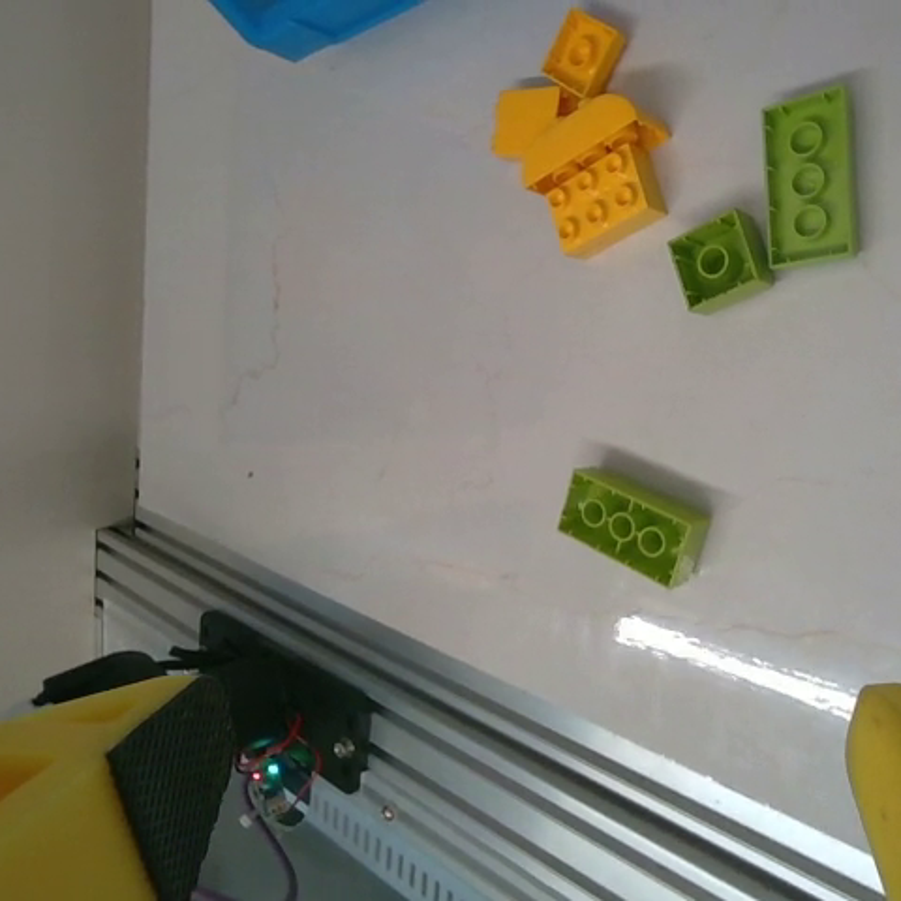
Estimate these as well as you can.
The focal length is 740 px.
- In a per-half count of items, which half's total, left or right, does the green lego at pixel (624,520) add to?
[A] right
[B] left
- [A] right
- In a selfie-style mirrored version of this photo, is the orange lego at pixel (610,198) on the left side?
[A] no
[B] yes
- [B] yes
